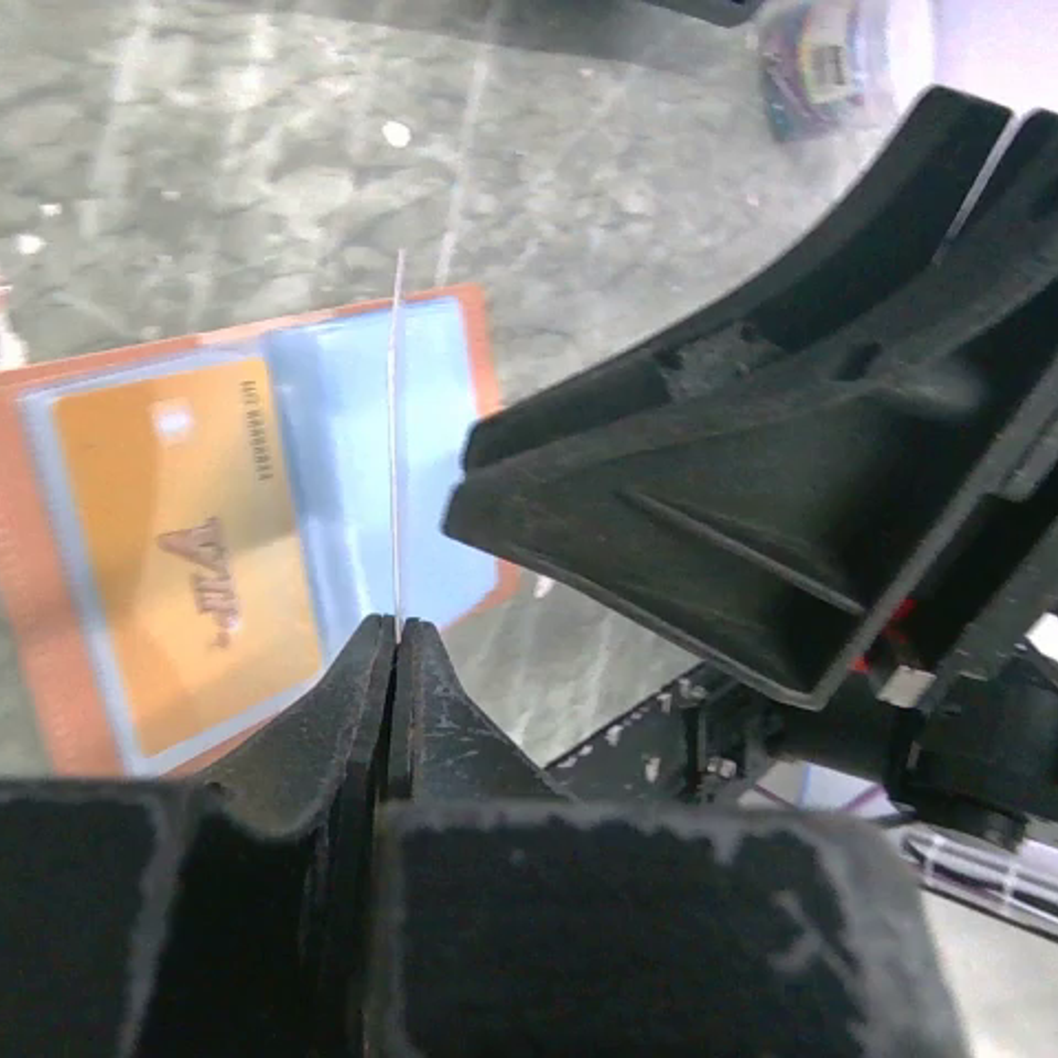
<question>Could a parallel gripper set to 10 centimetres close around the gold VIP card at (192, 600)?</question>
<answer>yes</answer>
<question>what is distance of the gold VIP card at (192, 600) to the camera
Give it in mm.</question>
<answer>206</answer>
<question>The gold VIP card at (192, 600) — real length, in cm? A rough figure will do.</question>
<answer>9</answer>
